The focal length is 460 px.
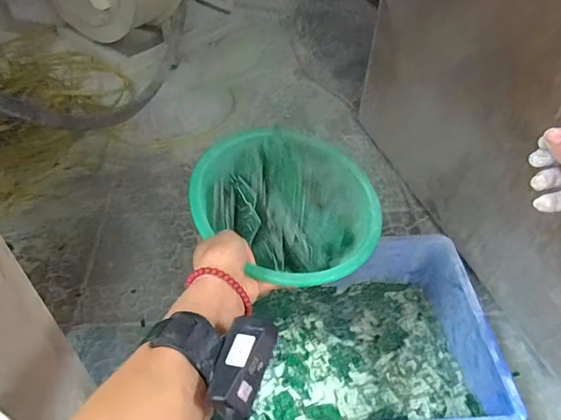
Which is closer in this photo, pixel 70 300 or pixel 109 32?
pixel 70 300

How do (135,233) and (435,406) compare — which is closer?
(435,406)

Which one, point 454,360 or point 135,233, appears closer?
point 454,360

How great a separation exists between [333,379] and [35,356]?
18.46 inches

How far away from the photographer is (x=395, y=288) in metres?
0.97

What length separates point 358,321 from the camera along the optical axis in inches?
35.18

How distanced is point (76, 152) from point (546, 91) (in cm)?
114.8

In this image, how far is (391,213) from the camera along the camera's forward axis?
45.91 inches

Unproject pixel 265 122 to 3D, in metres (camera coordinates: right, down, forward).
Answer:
(-0.046, -0.265, 1.390)

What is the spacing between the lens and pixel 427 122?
3.519 feet

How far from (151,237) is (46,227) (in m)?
0.25

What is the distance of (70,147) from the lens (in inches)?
51.55

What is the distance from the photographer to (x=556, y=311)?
802 mm

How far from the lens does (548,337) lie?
0.83 metres

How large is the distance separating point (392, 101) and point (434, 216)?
0.33 meters

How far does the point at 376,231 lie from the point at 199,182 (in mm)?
214

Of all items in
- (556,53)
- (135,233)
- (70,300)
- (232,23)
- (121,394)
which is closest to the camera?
(121,394)

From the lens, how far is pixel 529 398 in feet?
2.75

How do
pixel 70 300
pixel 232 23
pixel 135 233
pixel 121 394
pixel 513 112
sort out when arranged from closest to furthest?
pixel 121 394
pixel 513 112
pixel 70 300
pixel 135 233
pixel 232 23

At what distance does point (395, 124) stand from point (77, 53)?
118.1 cm

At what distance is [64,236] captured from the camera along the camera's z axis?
1.08 meters

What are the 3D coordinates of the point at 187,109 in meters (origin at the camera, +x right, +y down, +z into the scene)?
(-0.288, -0.313, 1.426)

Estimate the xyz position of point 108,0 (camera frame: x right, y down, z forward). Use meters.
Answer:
(-0.507, -0.618, 1.353)
